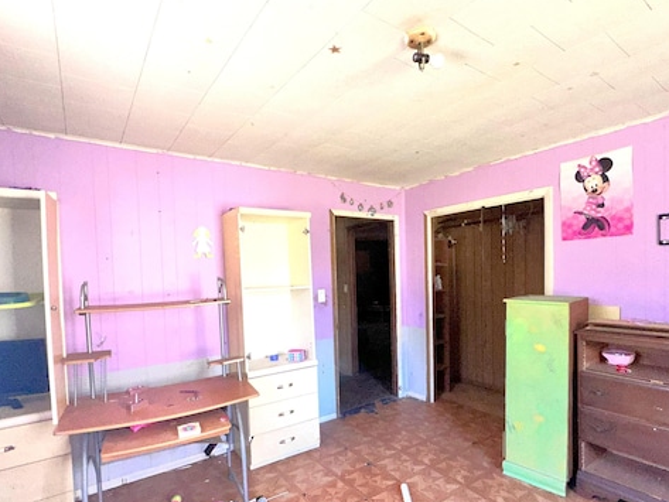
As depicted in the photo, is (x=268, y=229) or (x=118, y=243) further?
(x=268, y=229)

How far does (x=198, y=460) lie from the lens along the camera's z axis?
287cm

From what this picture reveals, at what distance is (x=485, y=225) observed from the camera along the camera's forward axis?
4437mm

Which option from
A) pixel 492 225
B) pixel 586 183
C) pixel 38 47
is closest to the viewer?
pixel 38 47

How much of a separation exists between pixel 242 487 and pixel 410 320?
2.48m

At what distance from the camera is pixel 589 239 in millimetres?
2743

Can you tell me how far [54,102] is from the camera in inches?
84.0

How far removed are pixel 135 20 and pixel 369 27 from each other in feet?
2.90

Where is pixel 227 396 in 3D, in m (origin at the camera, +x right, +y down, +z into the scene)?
(-0.68, 0.94, 2.30)

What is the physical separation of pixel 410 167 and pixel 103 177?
8.18 feet

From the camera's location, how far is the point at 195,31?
1.57 m

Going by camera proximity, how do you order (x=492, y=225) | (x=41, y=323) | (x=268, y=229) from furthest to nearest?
(x=492, y=225) > (x=268, y=229) > (x=41, y=323)

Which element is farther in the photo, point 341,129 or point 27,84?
point 341,129

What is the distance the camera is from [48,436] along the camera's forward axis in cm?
203

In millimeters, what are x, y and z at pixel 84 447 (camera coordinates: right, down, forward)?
(-1329, 1055, 1918)

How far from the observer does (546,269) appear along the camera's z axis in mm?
3028

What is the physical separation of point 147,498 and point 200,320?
1275 mm

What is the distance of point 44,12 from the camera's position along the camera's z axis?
4.73 feet

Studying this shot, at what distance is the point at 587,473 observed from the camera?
221 cm

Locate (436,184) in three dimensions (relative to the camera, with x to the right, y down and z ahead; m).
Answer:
(1.09, -0.68, 3.98)

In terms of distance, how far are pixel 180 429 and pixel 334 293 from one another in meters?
2.00

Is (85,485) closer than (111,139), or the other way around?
(85,485)

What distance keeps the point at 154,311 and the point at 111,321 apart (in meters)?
0.29
